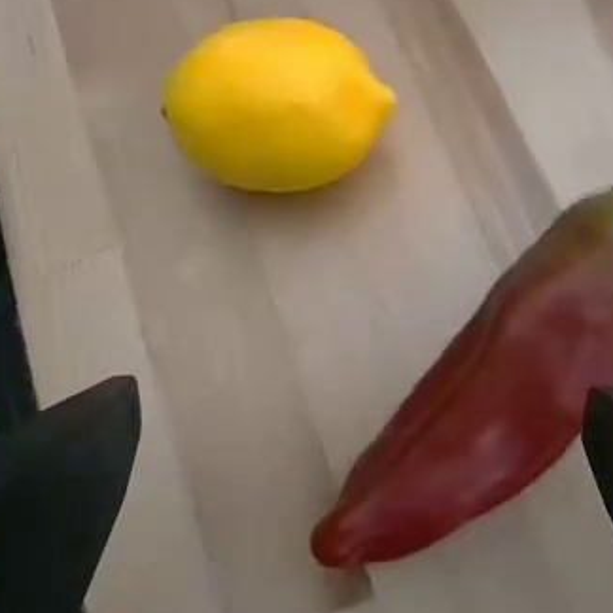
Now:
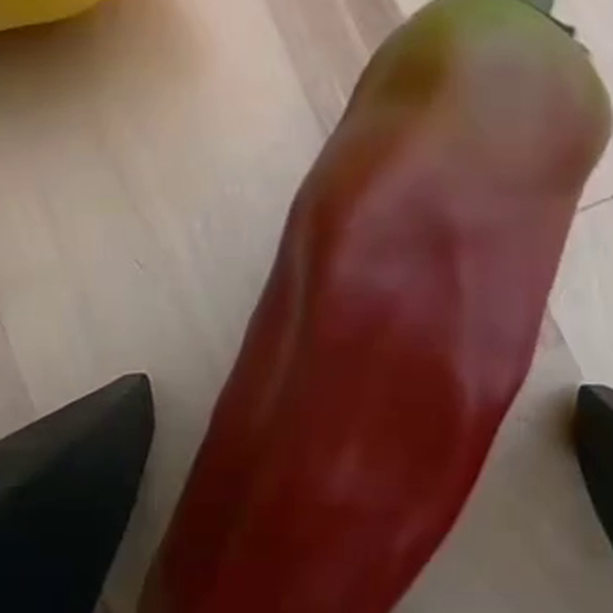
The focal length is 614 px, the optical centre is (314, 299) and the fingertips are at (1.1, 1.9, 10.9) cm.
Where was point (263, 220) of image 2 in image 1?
[452, 299]
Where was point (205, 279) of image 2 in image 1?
[413, 330]
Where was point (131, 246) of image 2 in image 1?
[369, 311]
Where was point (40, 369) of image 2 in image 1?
[316, 378]
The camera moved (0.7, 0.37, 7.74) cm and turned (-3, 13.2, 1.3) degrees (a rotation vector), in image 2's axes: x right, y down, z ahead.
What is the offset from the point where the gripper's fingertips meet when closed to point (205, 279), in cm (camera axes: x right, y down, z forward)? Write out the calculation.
In image 1: (413, 330)
Lens distortion: small
Corrected for the turn = (413, 330) rotated by (3, -13.2, -1.3) degrees = (271, 297)
Disparity in x = 271 − 205 = 66 px
Pixels from centre = 271 − 314 = -43 px
Depth = (focal length × move right − pixels from centre × move ahead) ÷ disparity = (614 × 0.7 − (-43) × 7.74) ÷ 66 = (429.8 − (-332.82)) ÷ 66 = 762.62 ÷ 66 = 11.6 cm
Right of the camera = (x − centre x) × depth ÷ focal length = (205 − 314) × 11.6 ÷ 614 = -2.1 cm
Down from the camera = (y − centre y) × depth ÷ focal length = (279 − 299) × 11.6 ÷ 614 = -0.4 cm
Offset = (right, down, depth) − fingertips = (-2.1, -0.4, 11.6) − (1.1, 1.9, 10.9) = (-3.2, -2.3, 0.7) cm
Between the fingers? no
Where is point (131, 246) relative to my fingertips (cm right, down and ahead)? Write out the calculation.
In image 1: (369, 311)
Lens distortion: small
Corrected for the turn = (369, 311) rotated by (3, -13.2, -1.3) degrees = (227, 279)
Disparity in x = 227 − 131 = 96 px
Pixels from centre = 227 − 314 = -87 px
Depth = (focal length × move right − pixels from centre × move ahead) ÷ disparity = (614 × 0.7 − (-87) × 7.74) ÷ 96 = (429.8 − (-673.38)) ÷ 96 = 1103.18 ÷ 96 = 11.5 cm
Right of the camera = (x − centre x) × depth ÷ focal length = (131 − 314) × 11.5 ÷ 614 = -3.4 cm
Down from the camera = (y − centre y) × depth ÷ focal length = (246 − 299) × 11.5 ÷ 614 = -1.0 cm
Offset = (right, down, depth) − fingertips = (-3.4, -1.0, 11.5) − (1.1, 1.9, 10.9) = (-4.5, -2.9, 0.6) cm
Between the fingers? no
